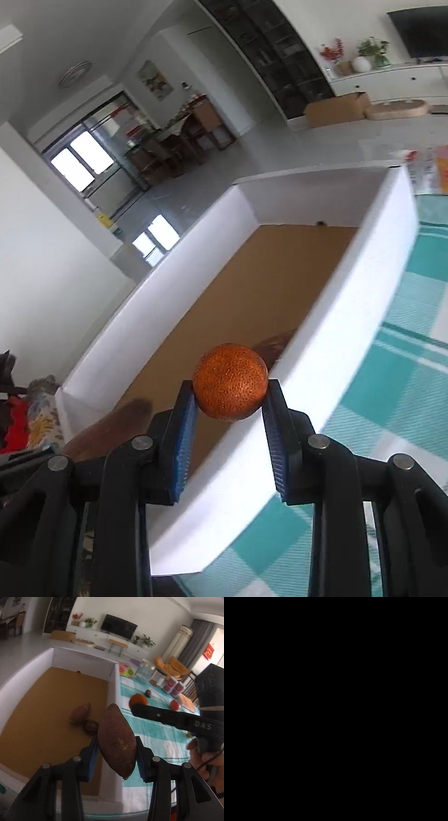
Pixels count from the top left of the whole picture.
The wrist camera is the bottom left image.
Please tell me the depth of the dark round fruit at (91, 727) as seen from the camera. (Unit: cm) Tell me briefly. The dark round fruit at (91, 727) appears at a camera distance of 26.8 cm.
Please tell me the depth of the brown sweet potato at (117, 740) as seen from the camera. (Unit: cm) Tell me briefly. The brown sweet potato at (117, 740) appears at a camera distance of 9.4 cm.
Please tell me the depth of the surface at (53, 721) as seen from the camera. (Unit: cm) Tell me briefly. The surface at (53, 721) appears at a camera distance of 25.8 cm.
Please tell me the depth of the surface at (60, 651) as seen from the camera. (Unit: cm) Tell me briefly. The surface at (60, 651) appears at a camera distance of 37.0 cm.
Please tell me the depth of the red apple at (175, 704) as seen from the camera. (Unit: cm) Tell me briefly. The red apple at (175, 704) appears at a camera distance of 52.6 cm.
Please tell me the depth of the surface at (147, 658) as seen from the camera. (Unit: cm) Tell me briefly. The surface at (147, 658) appears at a camera distance of 272.9 cm.
